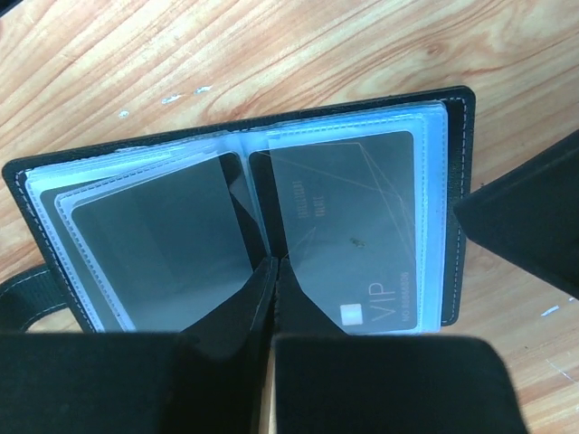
Q: How far does pixel (371, 60) lie from the point of view of this shot? In mm, please. Tell me briefly.
A: The z-distance from the camera to pixel (371, 60) is 125 millimeters.
Q: So how far away from us is pixel (347, 215) in this picture? In mm, please. Tell me briefly.
A: Along the camera's viewing axis, pixel (347, 215) is 139 millimeters out.
Q: I want to know how far pixel (527, 91) is from pixel (561, 84). In mm, please. Tell me briefly.
A: As the crow flies, pixel (527, 91) to pixel (561, 84) is 12 millimeters.
Q: camera-to-pixel (134, 297) minus camera-to-pixel (338, 51)? In mm, please. Tell me briefly.
A: From the viewpoint, pixel (134, 297) is farther than pixel (338, 51) by approximately 25 millimeters.
Q: Say whether pixel (561, 84) sits closer to the lens than pixel (555, 155) does. True or false?
A: False.
Q: What's the camera depth reading for pixel (527, 91)? In mm, please. Tell me briefly.
A: In this image, the depth of pixel (527, 91) is roughly 133 millimeters.
